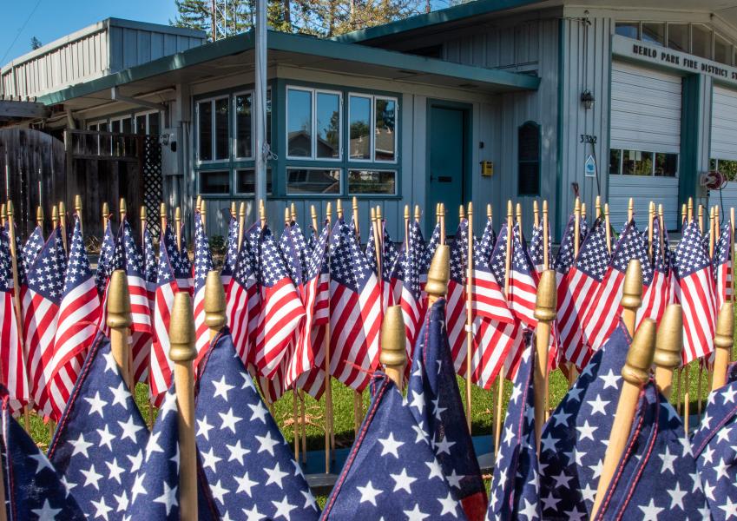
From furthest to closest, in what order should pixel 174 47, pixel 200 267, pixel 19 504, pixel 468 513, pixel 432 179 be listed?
pixel 174 47, pixel 432 179, pixel 200 267, pixel 468 513, pixel 19 504

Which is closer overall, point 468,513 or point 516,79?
point 468,513

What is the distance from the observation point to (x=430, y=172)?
14.1 m

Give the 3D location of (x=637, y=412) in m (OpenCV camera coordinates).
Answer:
(0.59, 0.33, 1.60)

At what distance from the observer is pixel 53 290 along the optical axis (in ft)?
11.8

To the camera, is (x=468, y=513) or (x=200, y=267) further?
(x=200, y=267)

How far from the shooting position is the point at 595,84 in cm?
1434

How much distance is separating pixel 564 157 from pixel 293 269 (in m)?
11.2

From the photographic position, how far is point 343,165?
42.0ft

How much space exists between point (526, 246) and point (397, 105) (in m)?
9.72

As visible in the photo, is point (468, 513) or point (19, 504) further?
point (468, 513)

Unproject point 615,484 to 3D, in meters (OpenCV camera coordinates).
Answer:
(0.56, 0.50, 1.65)

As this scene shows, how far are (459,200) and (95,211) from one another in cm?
716

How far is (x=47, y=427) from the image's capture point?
4.71 meters

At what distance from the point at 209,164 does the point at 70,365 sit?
10573 mm

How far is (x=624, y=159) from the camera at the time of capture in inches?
618

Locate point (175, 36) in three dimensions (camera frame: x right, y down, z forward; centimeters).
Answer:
(-502, -582, 1906)

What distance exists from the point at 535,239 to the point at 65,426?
3118 millimetres

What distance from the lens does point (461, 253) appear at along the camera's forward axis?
156 inches

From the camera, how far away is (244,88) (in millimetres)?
12422

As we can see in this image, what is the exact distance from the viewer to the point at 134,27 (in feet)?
58.1

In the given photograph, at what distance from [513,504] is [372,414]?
0.46 m

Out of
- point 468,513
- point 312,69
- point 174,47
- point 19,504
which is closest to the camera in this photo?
point 19,504
